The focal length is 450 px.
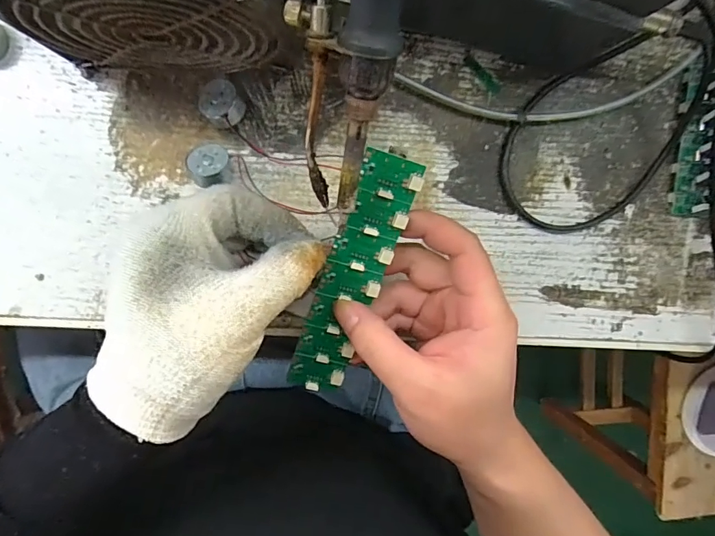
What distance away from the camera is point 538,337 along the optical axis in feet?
1.02

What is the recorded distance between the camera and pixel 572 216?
306 mm

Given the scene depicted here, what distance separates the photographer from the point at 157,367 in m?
0.18

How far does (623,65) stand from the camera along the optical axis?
0.977 feet

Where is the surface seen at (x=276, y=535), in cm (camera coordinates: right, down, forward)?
(-5.4, 18.0, 30.4)

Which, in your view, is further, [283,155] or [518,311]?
[518,311]

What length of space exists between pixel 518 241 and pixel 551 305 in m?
0.05

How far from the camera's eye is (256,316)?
0.19 metres

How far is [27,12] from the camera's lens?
181mm

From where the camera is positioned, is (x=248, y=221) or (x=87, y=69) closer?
(x=248, y=221)

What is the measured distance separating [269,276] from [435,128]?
6.29 inches

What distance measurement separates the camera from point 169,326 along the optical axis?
183 millimetres

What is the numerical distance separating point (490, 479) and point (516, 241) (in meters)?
0.15

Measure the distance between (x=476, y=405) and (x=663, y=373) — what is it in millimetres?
635

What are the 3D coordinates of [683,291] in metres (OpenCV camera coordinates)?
(0.231, 0.016, 0.319)

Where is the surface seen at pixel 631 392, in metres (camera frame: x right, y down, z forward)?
(0.591, 0.269, 0.974)

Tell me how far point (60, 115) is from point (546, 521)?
0.38 metres

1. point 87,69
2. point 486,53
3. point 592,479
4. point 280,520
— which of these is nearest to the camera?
point 87,69

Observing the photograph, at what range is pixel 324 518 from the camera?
0.33 m

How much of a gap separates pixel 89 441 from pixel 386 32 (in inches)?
7.99

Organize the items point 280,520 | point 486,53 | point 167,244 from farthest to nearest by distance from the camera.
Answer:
point 280,520, point 486,53, point 167,244

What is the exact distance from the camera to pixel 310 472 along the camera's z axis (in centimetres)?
37.6

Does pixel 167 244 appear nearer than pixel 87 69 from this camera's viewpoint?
Yes
